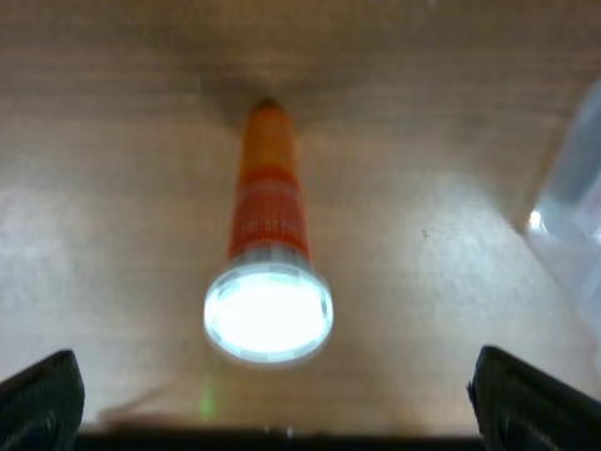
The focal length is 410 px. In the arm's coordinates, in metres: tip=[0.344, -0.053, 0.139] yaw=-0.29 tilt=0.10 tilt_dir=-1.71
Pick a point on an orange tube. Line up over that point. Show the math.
Orange tube: pixel (268, 212)
Going straight down, the gripper lands at: (278, 312)
Offset right in the image: about -0.003 m
Offset up in the image: about 0.014 m
Image right, in the arm's axes = (cos(yaw), sin(yaw)) = (cos(-0.29), sin(-0.29)) = (0.958, -0.286)
Image up, in the arm's axes = (-sin(yaw), cos(yaw)) = (0.286, 0.958)
Move = offset right * image right + offset up * image up = -0.003 * (0.958, -0.286) + 0.014 * (0.286, 0.958) = (0.001, 0.014) m
Target = tip + move = (0.344, -0.053) + (0.001, 0.014) = (0.345, -0.039) m
Length of the move = sqrt(0.001^2 + 0.014^2) = 0.014 m
Lined up already (within 0.02 m)? 0.014 < 0.02, so yes
